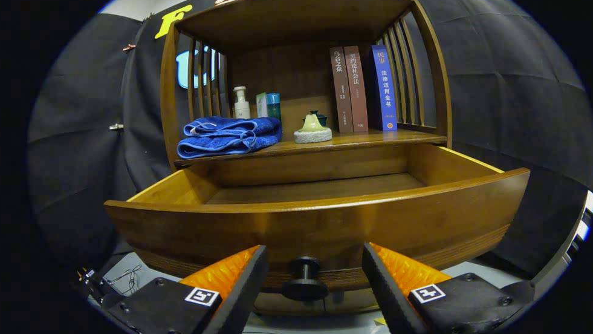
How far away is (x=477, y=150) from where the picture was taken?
1.970 feet

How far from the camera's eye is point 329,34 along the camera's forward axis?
494 mm

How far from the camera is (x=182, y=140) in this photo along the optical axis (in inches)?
13.26

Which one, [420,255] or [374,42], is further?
[374,42]

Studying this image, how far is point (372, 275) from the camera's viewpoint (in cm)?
10.5

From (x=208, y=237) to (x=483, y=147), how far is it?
0.991 meters

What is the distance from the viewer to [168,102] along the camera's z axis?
0.318m

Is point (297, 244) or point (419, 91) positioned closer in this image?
point (297, 244)

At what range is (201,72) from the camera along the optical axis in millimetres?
427

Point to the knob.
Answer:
(304,282)

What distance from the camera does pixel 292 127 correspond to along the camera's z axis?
2.143 ft

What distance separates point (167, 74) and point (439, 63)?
527mm

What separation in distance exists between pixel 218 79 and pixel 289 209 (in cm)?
57.4

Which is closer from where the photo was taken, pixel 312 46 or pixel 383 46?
pixel 383 46

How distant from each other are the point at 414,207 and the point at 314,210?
0.252 feet

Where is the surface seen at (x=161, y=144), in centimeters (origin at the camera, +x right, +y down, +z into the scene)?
(-83.6, -15.5, 99.9)

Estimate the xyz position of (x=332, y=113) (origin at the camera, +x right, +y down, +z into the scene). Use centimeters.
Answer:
(11.5, -20.4, 62.5)

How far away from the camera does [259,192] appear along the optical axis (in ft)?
1.480
